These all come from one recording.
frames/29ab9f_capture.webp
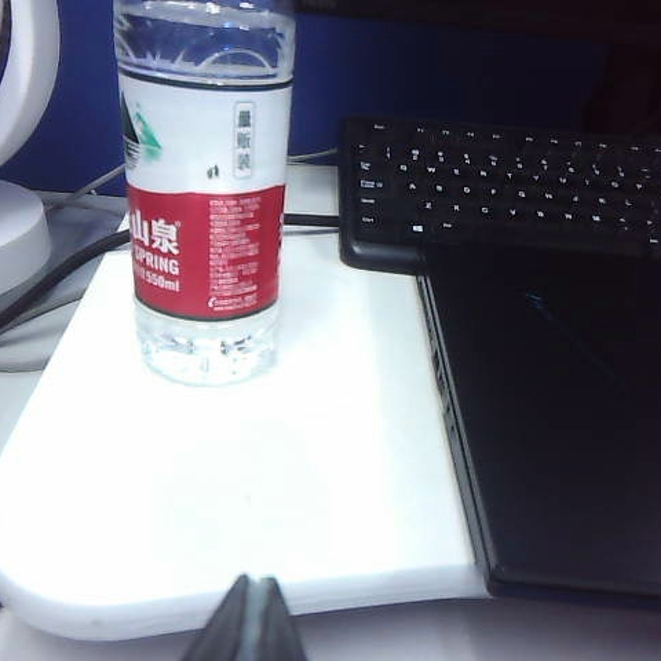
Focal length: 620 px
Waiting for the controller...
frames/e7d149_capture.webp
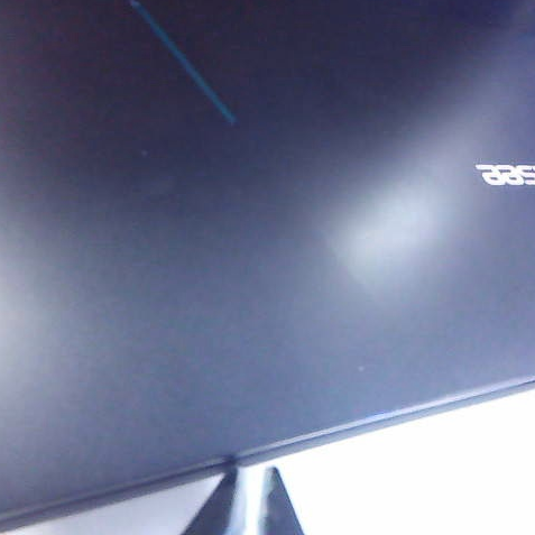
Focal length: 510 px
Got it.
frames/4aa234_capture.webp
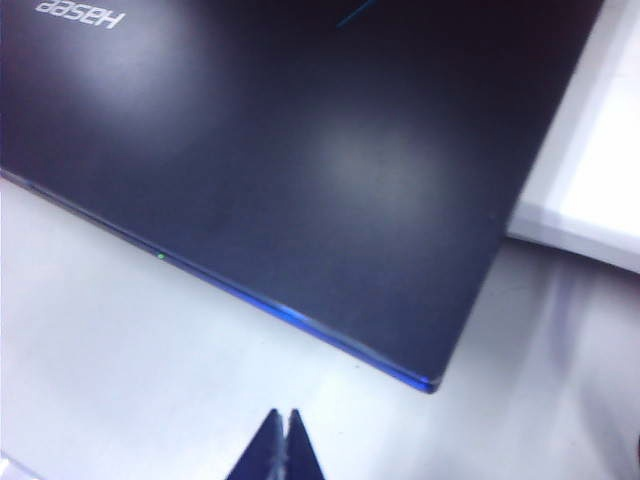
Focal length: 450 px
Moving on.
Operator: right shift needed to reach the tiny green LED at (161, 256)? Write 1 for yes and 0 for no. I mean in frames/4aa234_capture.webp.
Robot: 0
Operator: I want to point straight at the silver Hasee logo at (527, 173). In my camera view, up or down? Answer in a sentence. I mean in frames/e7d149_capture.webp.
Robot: For the jaws to point directly at the silver Hasee logo at (527, 173), the camera frame direction is up.
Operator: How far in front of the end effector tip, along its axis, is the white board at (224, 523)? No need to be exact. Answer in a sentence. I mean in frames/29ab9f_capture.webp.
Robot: The approach-axis offset between the TCP and the white board at (224, 523) is 9 centimeters.
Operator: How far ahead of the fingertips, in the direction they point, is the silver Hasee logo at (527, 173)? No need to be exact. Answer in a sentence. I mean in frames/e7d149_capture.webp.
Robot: Measured along the approach axis, the fingertips are short of the silver Hasee logo at (527, 173) by 12 centimeters.
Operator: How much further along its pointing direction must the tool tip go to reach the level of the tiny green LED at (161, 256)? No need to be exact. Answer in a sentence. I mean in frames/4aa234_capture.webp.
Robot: Projected onto the approach axis, the distance from the fingertips to the tiny green LED at (161, 256) comes to 4 centimeters.
